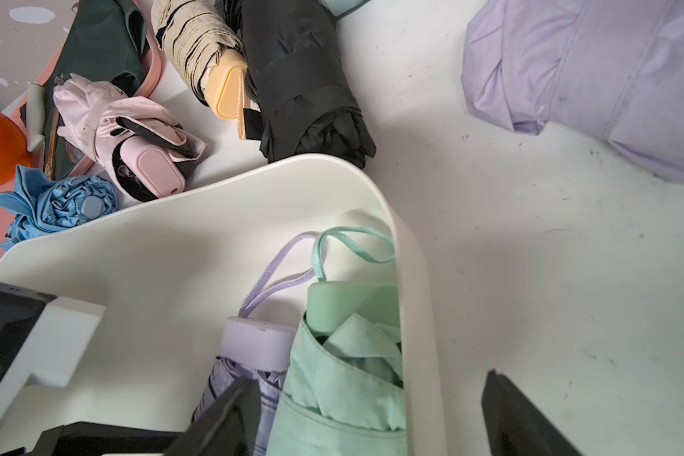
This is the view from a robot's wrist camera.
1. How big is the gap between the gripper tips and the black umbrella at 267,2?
My estimate: 23.3 cm.
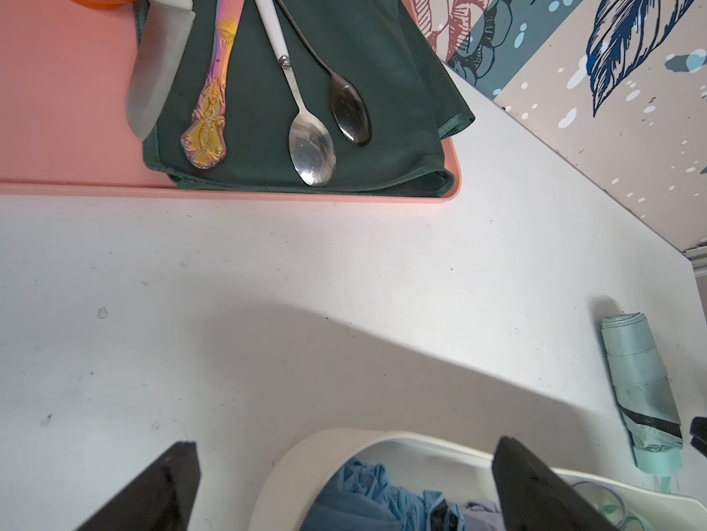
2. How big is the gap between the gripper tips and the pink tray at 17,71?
My estimate: 24.3 cm.
